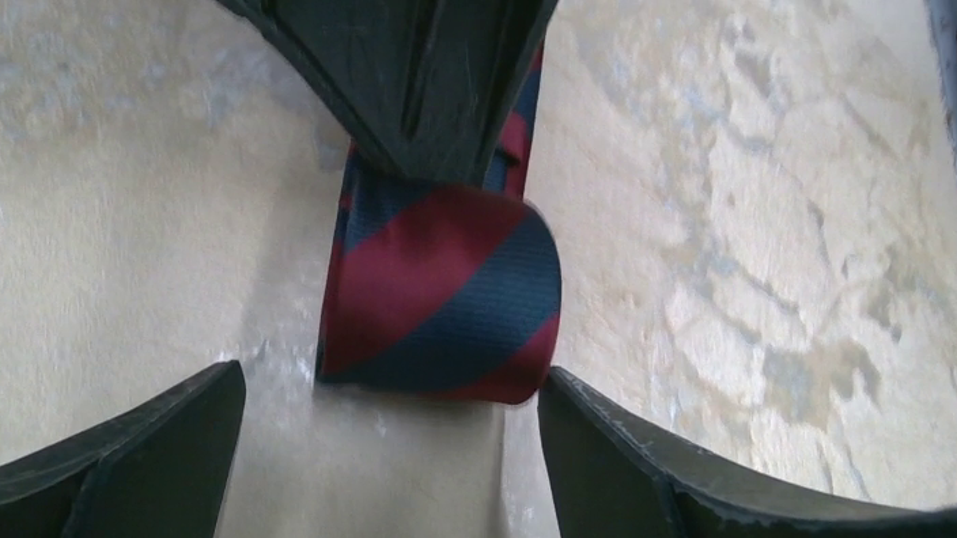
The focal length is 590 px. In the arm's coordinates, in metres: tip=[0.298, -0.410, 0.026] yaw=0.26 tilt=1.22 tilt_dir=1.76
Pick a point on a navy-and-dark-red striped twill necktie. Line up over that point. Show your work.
Navy-and-dark-red striped twill necktie: at (443, 287)
Going straight down, the gripper lands at: (387, 379)
Offset right in the image ≈ 0.008 m
Offset up in the image ≈ 0.013 m
Image right, in the arm's axes = (cos(yaw), sin(yaw)) = (cos(0.26), sin(0.26)) = (0.966, 0.257)
Image up, in the arm's axes = (-sin(yaw), cos(yaw)) = (-0.257, 0.966)
Move = offset right × image right + offset up × image up = 0.008 × (0.966, 0.257) + 0.013 × (-0.257, 0.966) = (0.004, 0.015) m
Goal = tip + move = (0.298, -0.410) + (0.004, 0.015) = (0.302, -0.395) m
Length of the move = √(0.004² + 0.015²) = 0.016 m
Already lined up (within 0.02 m)? 0.016 < 0.02, so yes
